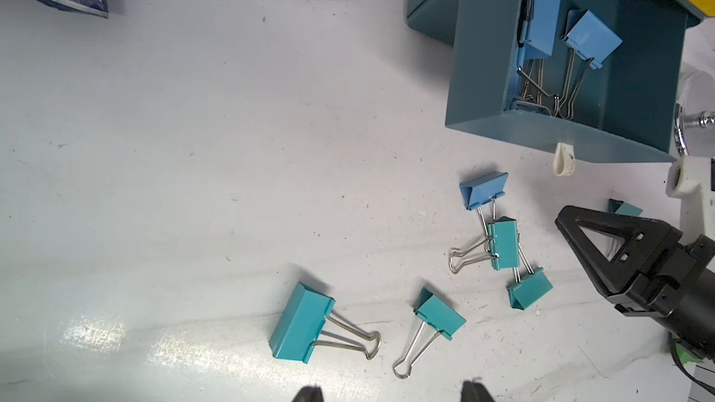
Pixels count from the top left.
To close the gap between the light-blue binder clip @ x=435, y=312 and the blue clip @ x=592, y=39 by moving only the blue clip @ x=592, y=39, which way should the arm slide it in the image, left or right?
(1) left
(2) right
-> (1)
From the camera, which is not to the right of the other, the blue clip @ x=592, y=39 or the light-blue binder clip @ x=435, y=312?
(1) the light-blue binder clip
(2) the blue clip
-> (1)
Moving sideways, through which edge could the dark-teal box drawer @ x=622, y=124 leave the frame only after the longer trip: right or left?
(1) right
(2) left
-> (2)
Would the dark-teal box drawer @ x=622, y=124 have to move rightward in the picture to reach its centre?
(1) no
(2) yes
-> (1)
